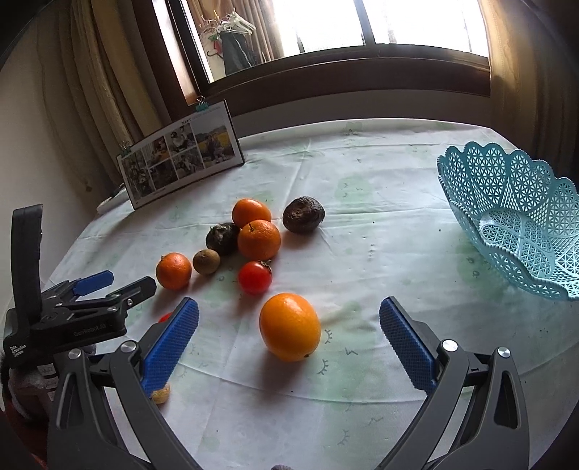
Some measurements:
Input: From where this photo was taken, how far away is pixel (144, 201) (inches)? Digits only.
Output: 17.1
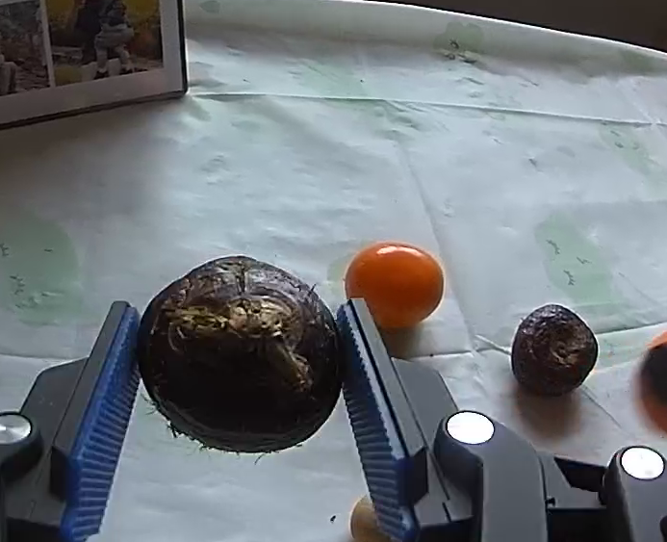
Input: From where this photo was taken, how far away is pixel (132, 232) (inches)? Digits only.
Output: 10.4
